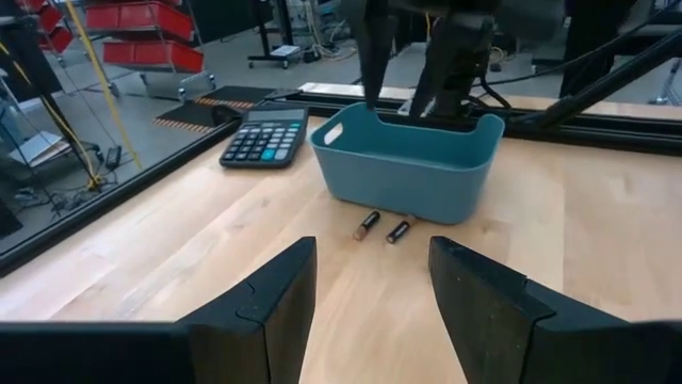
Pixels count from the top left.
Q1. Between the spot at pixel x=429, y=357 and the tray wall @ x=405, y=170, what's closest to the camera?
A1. The nearer to the camera, of the spot at pixel x=429, y=357 and the tray wall @ x=405, y=170, is the spot at pixel x=429, y=357.

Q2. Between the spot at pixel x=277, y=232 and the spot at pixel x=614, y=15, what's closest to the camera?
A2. The nearer to the camera, of the spot at pixel x=277, y=232 and the spot at pixel x=614, y=15, is the spot at pixel x=277, y=232.

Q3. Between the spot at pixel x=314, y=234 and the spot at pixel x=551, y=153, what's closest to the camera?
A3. The nearer to the camera, of the spot at pixel x=314, y=234 and the spot at pixel x=551, y=153, is the spot at pixel x=314, y=234.

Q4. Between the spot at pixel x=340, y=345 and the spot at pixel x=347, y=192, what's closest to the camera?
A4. The nearer to the camera, of the spot at pixel x=340, y=345 and the spot at pixel x=347, y=192, is the spot at pixel x=340, y=345.

